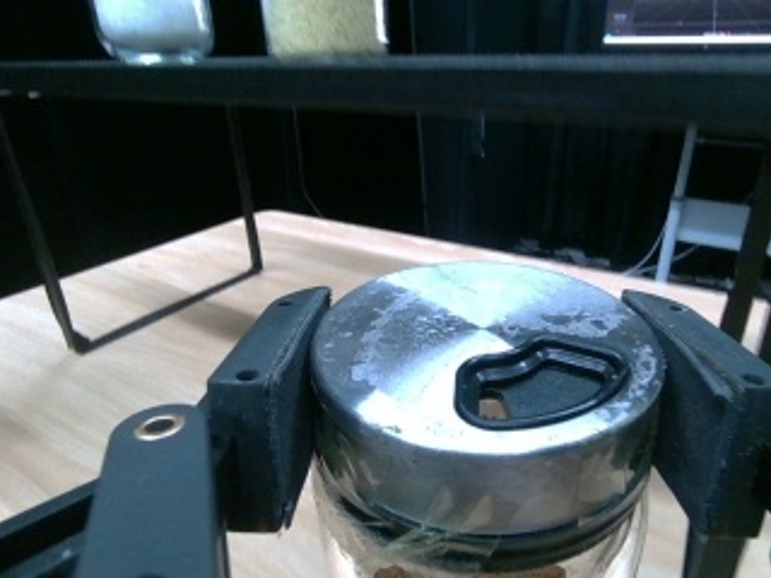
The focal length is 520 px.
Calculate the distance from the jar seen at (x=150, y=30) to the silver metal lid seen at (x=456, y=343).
10.9 inches.
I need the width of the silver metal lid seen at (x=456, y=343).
1.8 inches.
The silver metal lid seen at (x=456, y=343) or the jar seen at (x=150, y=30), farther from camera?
The jar.
